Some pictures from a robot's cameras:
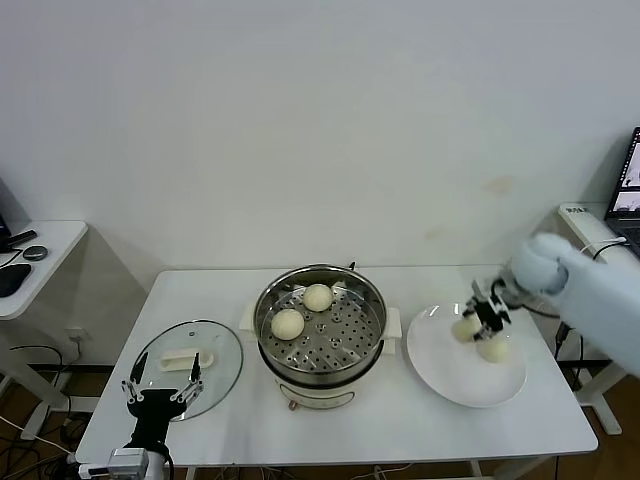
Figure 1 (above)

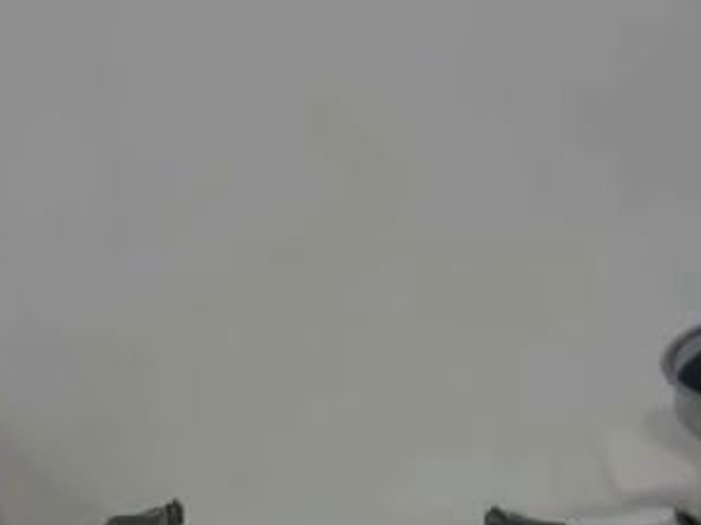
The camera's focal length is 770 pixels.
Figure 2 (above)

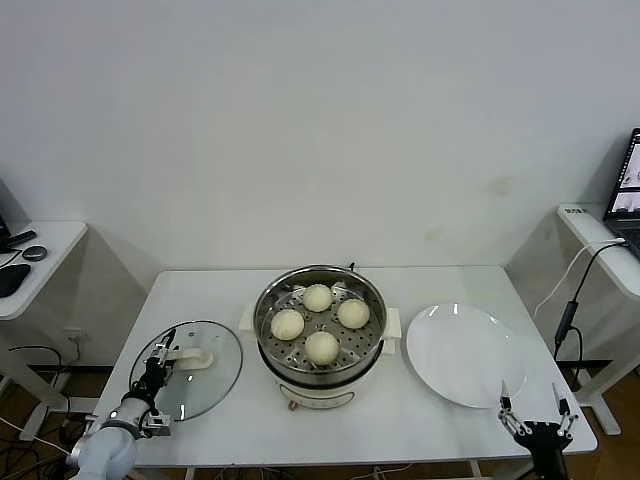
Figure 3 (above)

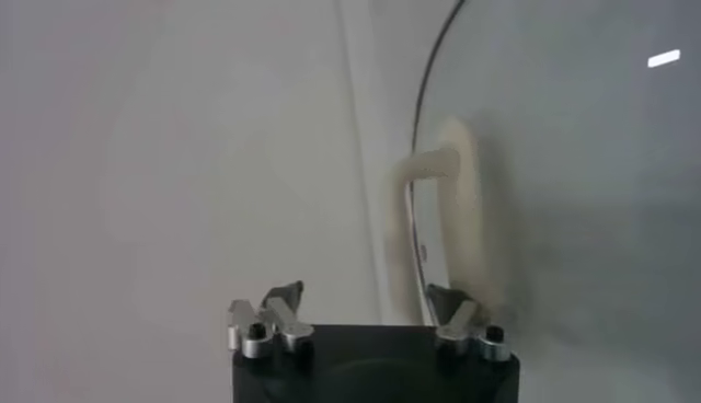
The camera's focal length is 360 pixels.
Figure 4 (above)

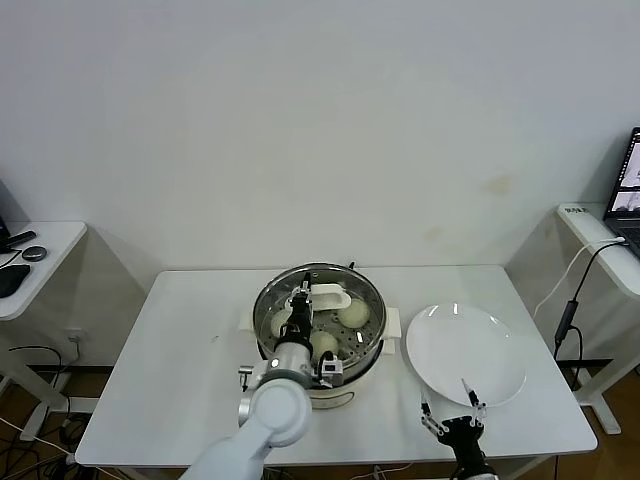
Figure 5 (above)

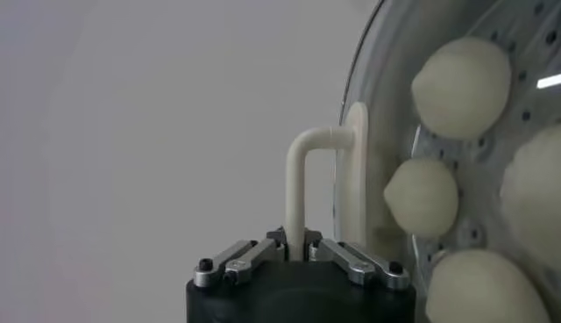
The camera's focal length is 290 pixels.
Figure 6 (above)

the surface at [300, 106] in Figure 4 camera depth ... 0.535 m.
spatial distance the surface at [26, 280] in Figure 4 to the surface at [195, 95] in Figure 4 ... 0.333 m.
